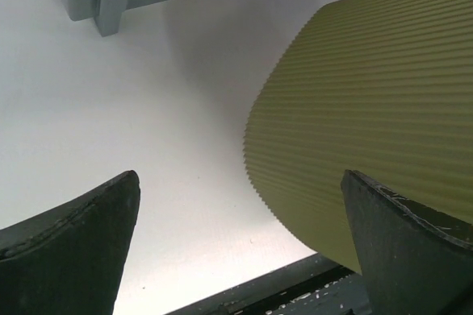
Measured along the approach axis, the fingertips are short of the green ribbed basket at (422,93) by 41 millimetres.
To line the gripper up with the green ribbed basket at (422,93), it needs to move 88 millimetres right.
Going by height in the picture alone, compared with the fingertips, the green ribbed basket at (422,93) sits higher.
